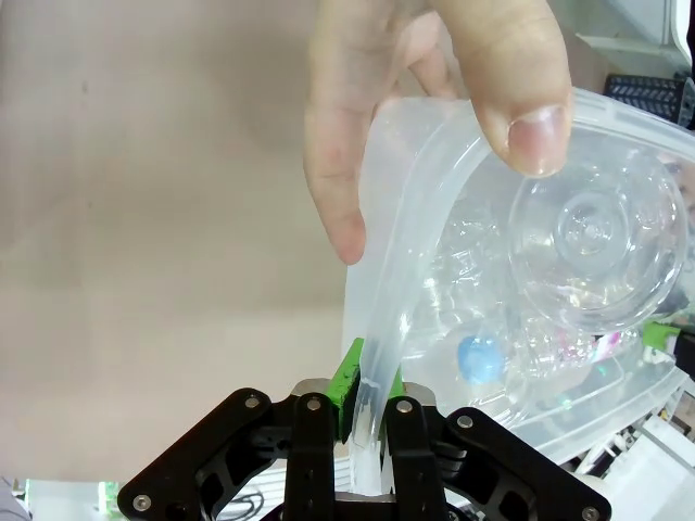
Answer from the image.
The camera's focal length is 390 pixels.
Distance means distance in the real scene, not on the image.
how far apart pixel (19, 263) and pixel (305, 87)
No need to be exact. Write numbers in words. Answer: twenty-eight centimetres
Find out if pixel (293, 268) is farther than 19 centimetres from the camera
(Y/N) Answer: Y
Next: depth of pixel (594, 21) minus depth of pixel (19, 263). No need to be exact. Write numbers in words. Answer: one hundred four centimetres
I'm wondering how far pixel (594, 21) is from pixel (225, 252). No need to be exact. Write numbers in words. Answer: one hundred ninety-one centimetres
